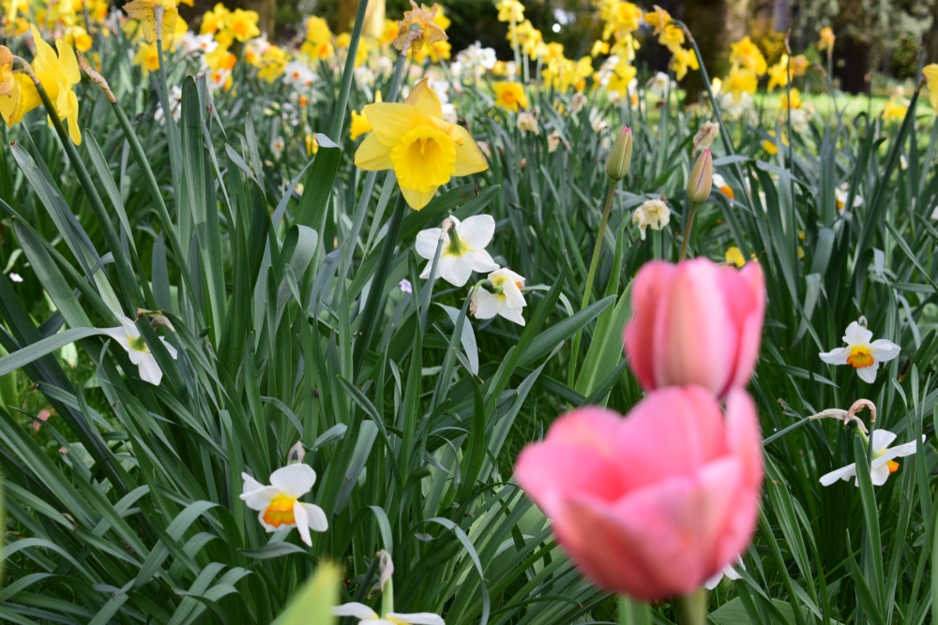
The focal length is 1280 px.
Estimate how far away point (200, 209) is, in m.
0.777
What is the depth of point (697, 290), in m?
0.404
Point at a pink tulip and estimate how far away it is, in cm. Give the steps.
Position in the image: (650, 488)
Edge pixels: (539, 505), (761, 471)
Span in the image = sqrt((761 - 539)^2 + (505 - 471)^2) = 225 px
Actual span ≈ 6.7 cm
Depth = focal length * actual span / span in the image = 1280 * 6.7 / 225 = 38.1 cm
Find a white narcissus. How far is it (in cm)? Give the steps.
Position in the image: (878, 460)
Edge pixels: (823, 485), (924, 435)
Span in the image = sqrt((924 - 823)^2 + (485 - 435)^2) = 113 px
Actual span ≈ 6.5 cm
Depth = focal length * actual span / span in the image = 1280 * 6.5 / 113 = 73.6 cm
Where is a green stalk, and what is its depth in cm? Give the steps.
Position in the image: (591, 277)
Edge pixels: (568, 384), (613, 180)
Span in the image = sqrt((613 - 568)^2 + (384 - 180)^2) = 209 px
Actual span ≈ 13.2 cm
Depth = focal length * actual span / span in the image = 1280 * 13.2 / 209 = 80.8 cm
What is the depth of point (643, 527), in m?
0.376
